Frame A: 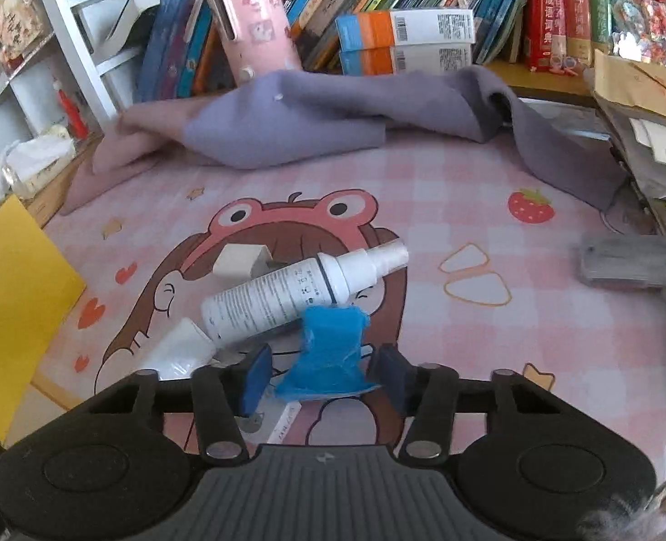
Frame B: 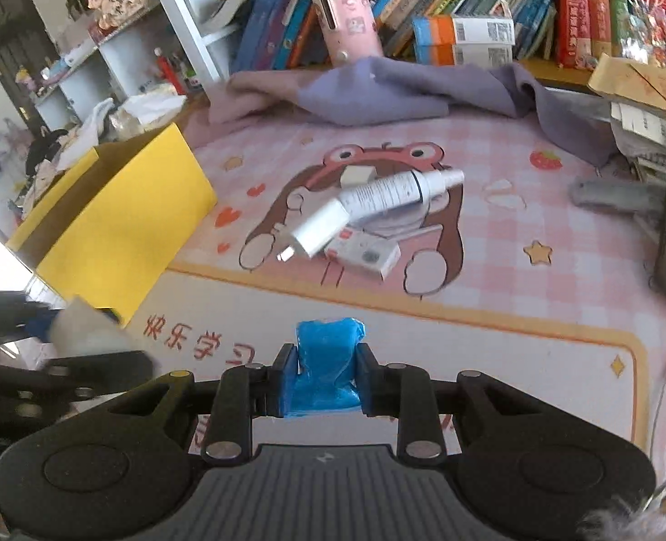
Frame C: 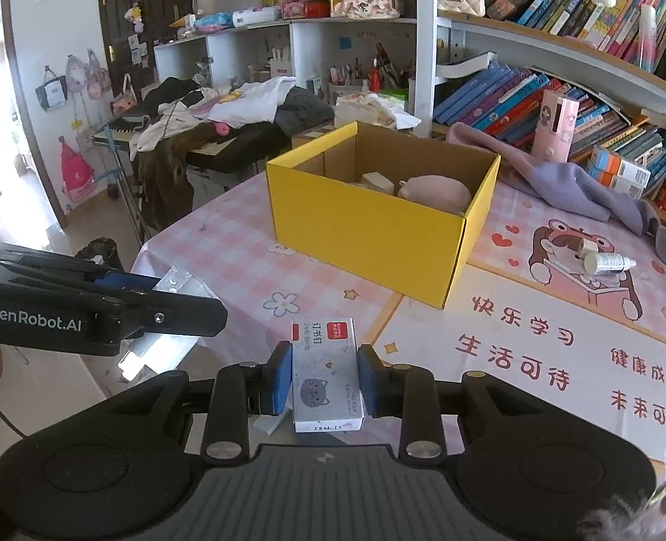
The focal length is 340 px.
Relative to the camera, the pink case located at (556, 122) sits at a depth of 20.5 inches.
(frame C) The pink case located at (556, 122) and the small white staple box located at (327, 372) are 26.8 inches apart.
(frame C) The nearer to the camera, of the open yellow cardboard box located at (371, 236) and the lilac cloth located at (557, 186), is the open yellow cardboard box.
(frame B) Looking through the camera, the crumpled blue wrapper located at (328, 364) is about 5.1 inches away.
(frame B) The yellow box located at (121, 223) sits 11.1 inches from the camera.
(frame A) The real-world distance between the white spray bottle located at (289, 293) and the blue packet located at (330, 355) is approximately 1.9 inches.
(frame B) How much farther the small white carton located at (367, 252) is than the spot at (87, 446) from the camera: 8.6 inches.
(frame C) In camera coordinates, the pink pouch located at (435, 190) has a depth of 17.2 inches.
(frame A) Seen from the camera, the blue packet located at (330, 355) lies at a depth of 5.3 inches.
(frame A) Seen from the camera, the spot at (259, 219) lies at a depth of 10.4 inches.
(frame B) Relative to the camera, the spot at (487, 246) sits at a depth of 10.0 inches.
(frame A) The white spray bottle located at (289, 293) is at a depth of 6.7 inches.
